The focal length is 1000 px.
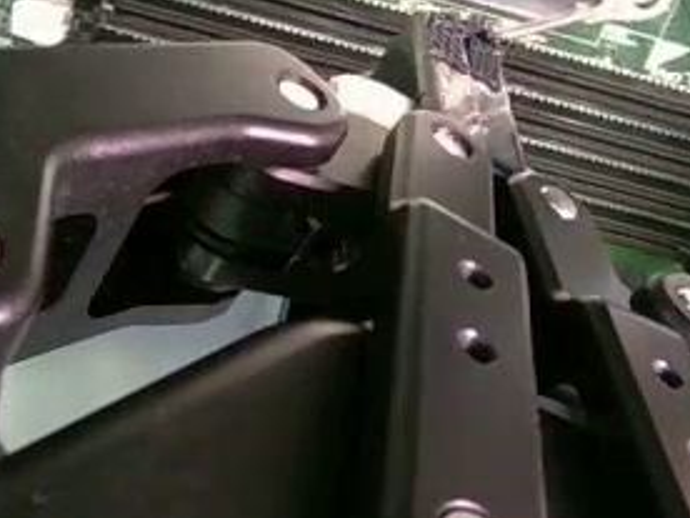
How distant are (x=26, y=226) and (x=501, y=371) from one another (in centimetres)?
4.2

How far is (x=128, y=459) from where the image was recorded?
0.071m

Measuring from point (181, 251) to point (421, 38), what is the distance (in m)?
0.061

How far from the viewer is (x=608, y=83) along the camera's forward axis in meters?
0.194

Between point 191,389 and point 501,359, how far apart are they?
2.8 centimetres

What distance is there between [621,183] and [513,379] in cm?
12.8

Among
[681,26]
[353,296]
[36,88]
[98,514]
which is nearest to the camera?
[98,514]

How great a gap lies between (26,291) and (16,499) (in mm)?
17

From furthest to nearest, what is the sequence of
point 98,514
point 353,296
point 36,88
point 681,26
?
point 681,26 > point 353,296 > point 36,88 > point 98,514

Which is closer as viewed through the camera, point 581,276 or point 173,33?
point 581,276

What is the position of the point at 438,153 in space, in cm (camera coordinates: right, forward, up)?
(1.2, 12.3, 1.3)

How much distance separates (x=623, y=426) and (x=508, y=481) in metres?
0.022

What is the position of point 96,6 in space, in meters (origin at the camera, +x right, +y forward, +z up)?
(-0.046, 0.185, 0.047)

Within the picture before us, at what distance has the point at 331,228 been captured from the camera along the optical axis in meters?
0.121

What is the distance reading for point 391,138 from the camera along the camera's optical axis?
0.127m

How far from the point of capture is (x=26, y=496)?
6.5 cm

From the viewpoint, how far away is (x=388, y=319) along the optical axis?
0.091m

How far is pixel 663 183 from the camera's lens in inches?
8.07

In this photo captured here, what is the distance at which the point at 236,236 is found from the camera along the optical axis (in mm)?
117

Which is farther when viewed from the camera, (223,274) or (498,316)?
(223,274)

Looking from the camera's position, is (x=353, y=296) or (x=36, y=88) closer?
(x=36, y=88)

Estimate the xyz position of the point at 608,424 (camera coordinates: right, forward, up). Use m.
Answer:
(0.026, 0.097, -0.016)

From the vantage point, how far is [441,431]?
0.077m
